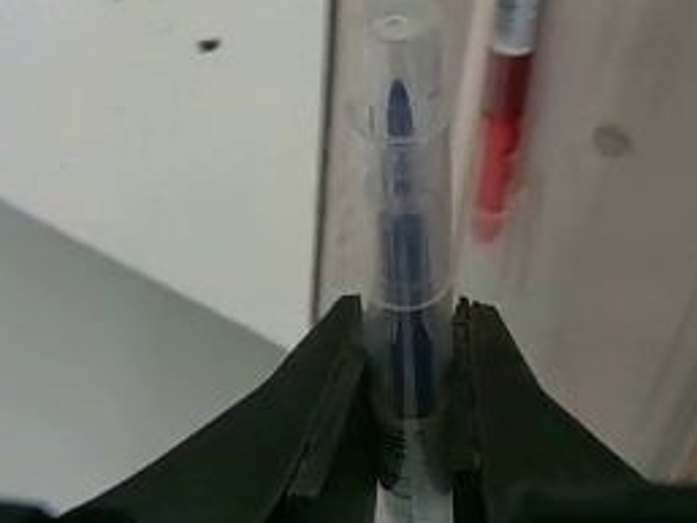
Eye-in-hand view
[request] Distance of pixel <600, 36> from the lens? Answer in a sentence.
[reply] Pixel <600, 36> sits 8.2 inches from the camera.
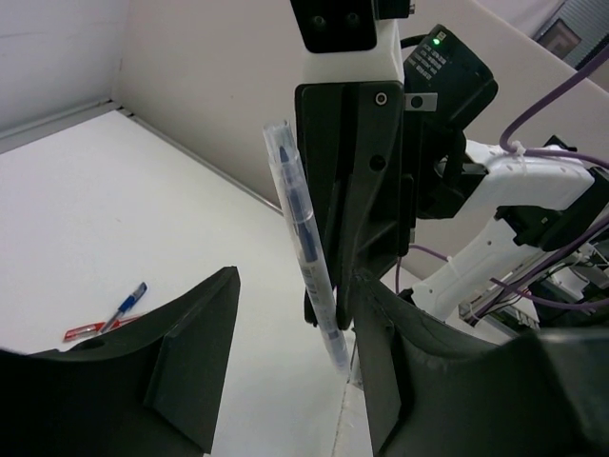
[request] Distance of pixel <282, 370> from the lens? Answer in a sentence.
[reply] Pixel <282, 370> sits 23.5 inches from the camera.
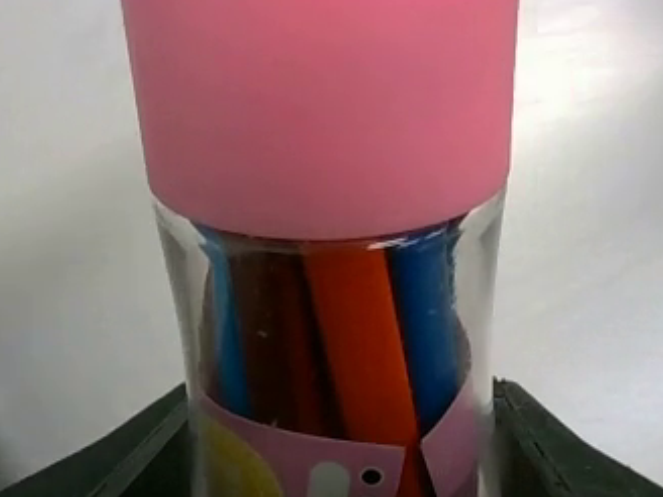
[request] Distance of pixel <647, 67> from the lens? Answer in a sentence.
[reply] Pixel <647, 67> sits 12.3 inches from the camera.
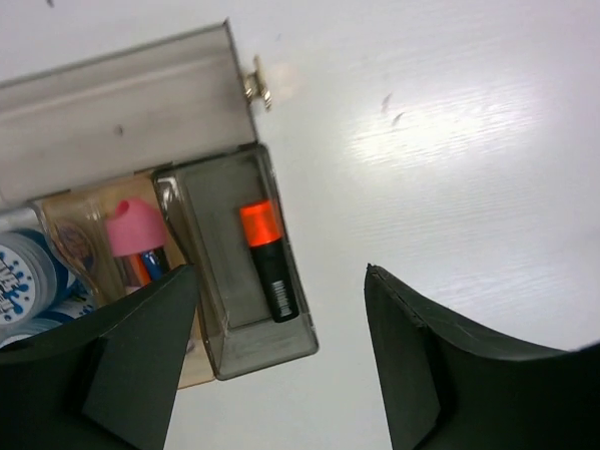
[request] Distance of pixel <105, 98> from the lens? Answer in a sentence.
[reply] Pixel <105, 98> sits 12.2 inches from the camera.
